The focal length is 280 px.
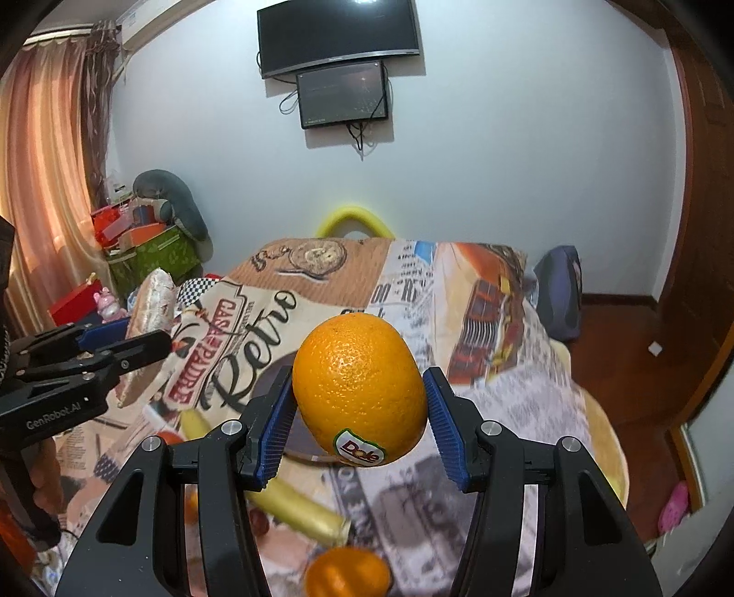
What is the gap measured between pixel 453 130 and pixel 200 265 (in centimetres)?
164.6

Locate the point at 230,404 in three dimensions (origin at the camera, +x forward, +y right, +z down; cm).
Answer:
(33.0, -16.9, 13.1)

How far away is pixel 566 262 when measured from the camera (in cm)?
105.0

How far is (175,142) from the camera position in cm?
120.3

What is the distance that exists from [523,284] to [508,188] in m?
0.792

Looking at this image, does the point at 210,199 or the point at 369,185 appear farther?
the point at 210,199

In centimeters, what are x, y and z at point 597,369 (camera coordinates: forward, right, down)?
(93.9, 110.2, 30.1)

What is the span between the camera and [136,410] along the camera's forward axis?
31.5cm

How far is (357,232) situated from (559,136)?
1.144m

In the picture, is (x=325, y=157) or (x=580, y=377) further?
(x=325, y=157)

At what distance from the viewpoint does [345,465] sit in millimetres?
257

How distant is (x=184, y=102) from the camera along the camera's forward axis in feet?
3.510

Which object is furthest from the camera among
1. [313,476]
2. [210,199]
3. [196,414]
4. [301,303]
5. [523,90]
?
[210,199]

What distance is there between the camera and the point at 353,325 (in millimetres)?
105

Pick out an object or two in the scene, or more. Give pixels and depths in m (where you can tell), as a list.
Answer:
- orange (360, 391): 0.088 m
- dark plate (308, 442)

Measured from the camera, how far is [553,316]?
42.44 inches

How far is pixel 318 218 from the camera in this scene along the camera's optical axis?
137.1 centimetres

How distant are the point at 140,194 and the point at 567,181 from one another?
2.356m
